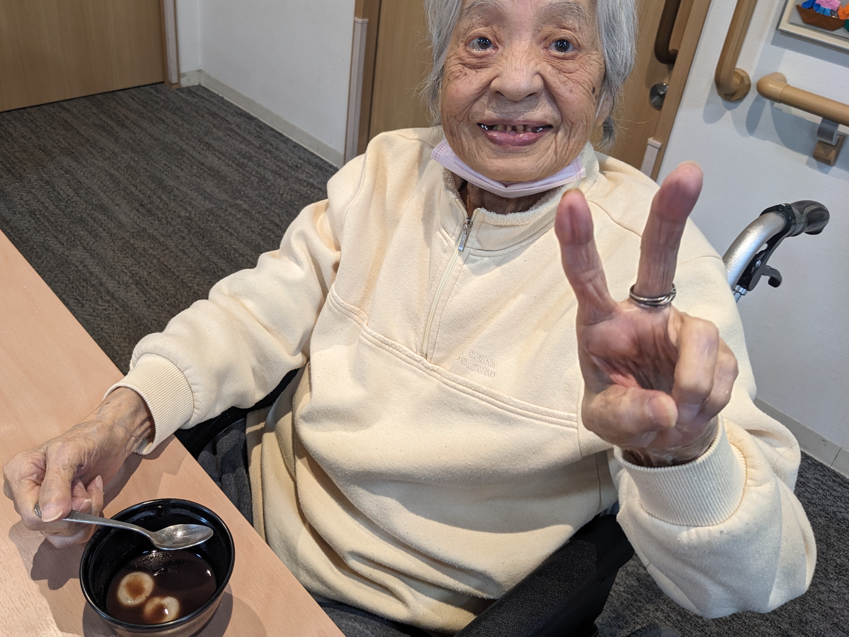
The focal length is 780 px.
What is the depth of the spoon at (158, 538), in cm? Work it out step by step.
Opposite edges: (64, 521), (209, 537)
Actual size parallel to the image plane ≈ 11.2 cm
Size in the image = √((209 − 64)² + (537 − 521)²) = 146 px
Depth = focal length × actual size ÷ size in the image = 780 × 11.2 ÷ 146 = 59.8 cm
